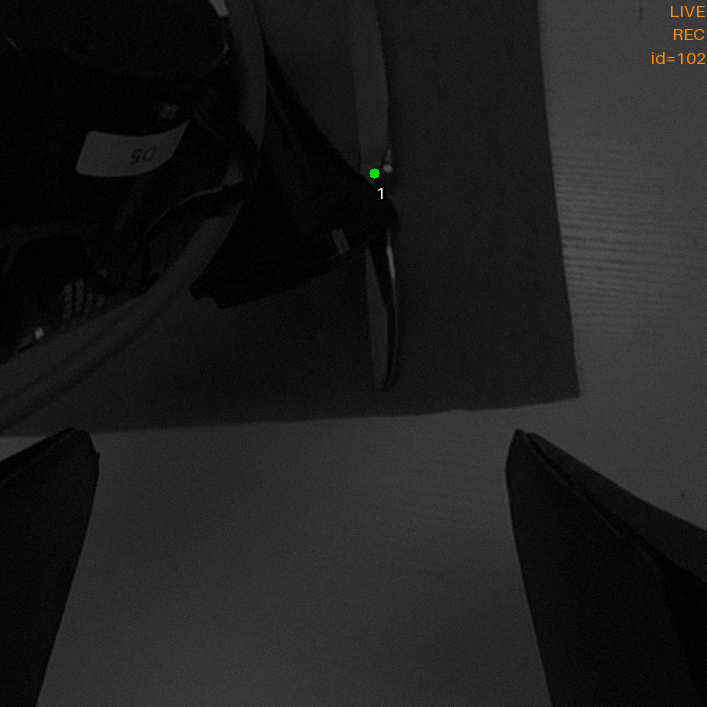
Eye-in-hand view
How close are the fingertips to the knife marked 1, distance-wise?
25.5 cm, roughly.

